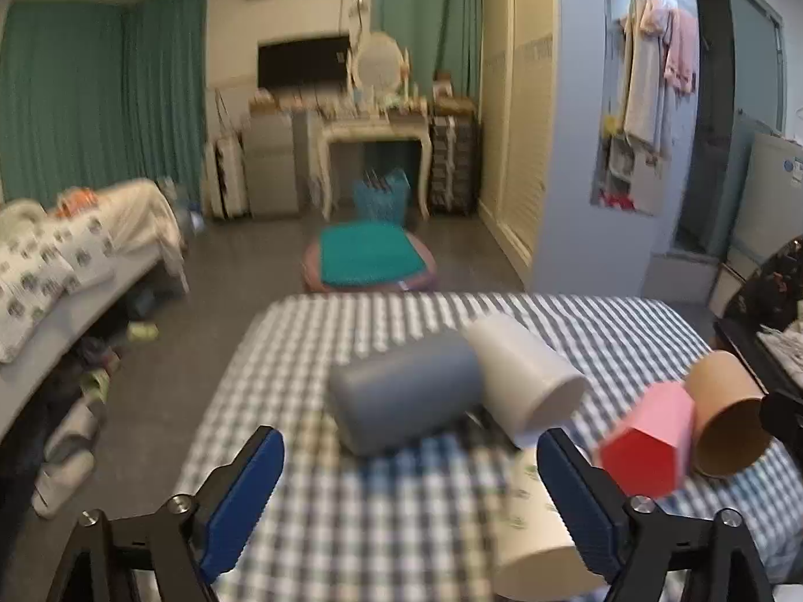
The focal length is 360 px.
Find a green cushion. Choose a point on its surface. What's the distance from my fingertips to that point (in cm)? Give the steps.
Where the fingertips would meet: at (408, 428), depth ≈ 13.1 cm
Green cushion: at (363, 253), depth ≈ 67.2 cm
Ahead = object depth − fingertip depth = 67.2 − 13.1 = 54.1 cm
Right of the fingertips ≈ -9.0 cm
Down from the fingertips ≈ -19.4 cm
Straight-line distance = √(ahead² + right² + down²) = √(54.1² + (-9.0)² + (-19.4)²) = 58.2 cm
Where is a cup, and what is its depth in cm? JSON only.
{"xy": [532, 389], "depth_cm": 22.6}
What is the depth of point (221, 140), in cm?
209.9
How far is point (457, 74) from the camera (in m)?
2.15
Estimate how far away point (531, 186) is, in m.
1.47
